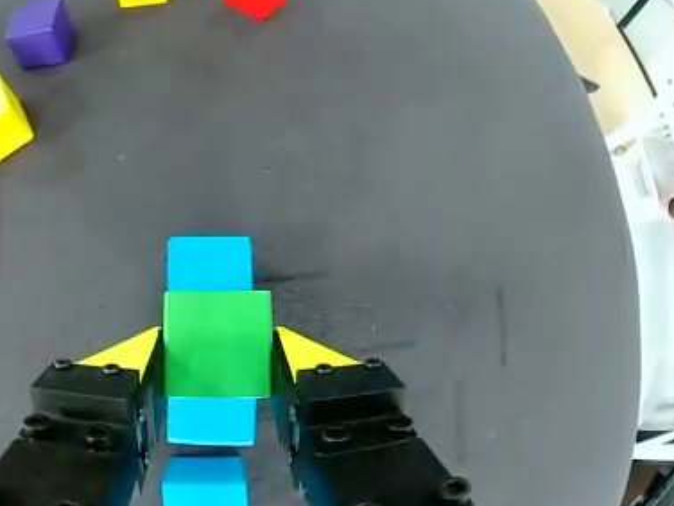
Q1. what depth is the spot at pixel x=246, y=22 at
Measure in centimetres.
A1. 18.8 cm

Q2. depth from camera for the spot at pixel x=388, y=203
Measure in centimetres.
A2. 18.7 cm

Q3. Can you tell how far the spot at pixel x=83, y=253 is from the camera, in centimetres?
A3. 13.9 cm

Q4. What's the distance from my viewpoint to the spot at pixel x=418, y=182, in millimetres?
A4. 195 mm

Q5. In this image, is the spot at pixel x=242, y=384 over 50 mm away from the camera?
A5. Yes

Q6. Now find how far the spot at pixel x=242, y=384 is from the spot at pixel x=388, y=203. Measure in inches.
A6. 4.7 in

